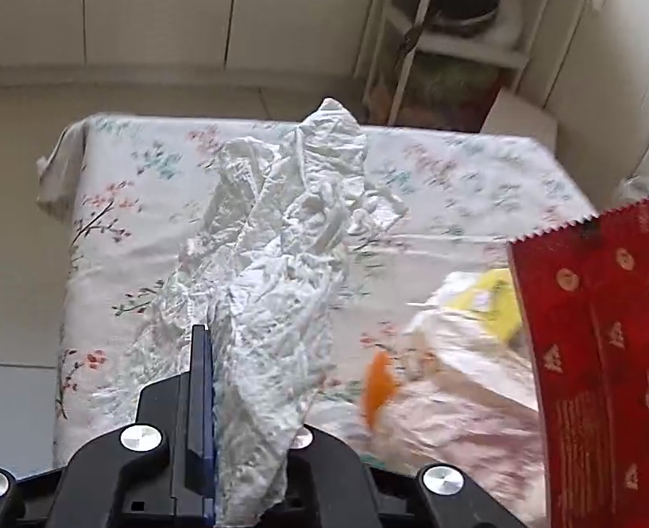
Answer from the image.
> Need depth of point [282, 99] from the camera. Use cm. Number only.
128
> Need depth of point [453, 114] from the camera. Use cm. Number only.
116
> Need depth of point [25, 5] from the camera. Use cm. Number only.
89
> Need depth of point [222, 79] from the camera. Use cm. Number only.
123
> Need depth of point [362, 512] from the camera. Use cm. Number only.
7
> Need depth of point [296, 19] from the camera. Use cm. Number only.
114
